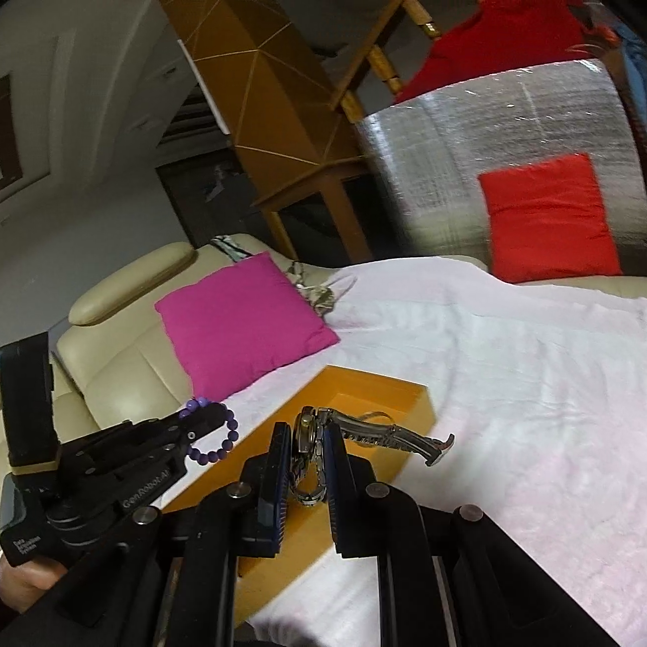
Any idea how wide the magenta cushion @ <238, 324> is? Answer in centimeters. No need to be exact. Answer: 36 centimeters
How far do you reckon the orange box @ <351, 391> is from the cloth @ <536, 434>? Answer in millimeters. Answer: 299 millimeters
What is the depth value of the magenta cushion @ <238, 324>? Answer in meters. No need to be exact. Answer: 0.75 meters
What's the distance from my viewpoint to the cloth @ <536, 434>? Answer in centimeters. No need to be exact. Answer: 26 centimeters
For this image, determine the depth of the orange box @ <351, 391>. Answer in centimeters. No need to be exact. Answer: 50 centimeters
